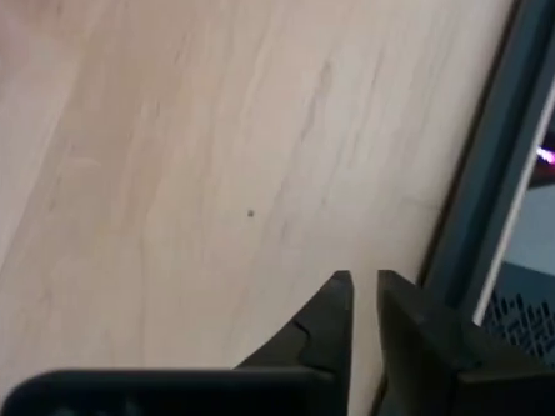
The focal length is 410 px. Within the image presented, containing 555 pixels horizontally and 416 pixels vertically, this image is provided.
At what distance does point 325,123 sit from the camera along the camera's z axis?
0.168m

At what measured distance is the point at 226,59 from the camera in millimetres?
173

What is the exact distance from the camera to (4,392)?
0.561ft

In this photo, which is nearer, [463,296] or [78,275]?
[463,296]

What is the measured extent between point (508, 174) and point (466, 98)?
1.50 inches

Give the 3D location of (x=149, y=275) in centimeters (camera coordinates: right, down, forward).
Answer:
(-5.1, 2.7, 17.0)

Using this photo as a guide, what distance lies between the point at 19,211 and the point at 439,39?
187mm

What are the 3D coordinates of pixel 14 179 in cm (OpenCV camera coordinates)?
(-10.5, -1.1, 17.6)

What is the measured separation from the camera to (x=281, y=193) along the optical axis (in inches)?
6.60

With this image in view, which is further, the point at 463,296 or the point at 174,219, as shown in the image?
the point at 174,219

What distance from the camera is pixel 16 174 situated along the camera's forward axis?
176mm

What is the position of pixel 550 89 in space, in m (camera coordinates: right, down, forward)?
(0.107, -0.047, 0.148)

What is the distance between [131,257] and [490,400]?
15.1 centimetres

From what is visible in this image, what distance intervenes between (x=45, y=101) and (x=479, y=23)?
183 mm

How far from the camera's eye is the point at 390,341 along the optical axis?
87mm

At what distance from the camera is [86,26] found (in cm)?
17.8

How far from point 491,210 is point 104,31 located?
17.2 centimetres

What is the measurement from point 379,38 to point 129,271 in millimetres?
141

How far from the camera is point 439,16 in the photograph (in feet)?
0.548

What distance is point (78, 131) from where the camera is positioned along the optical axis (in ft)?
0.575
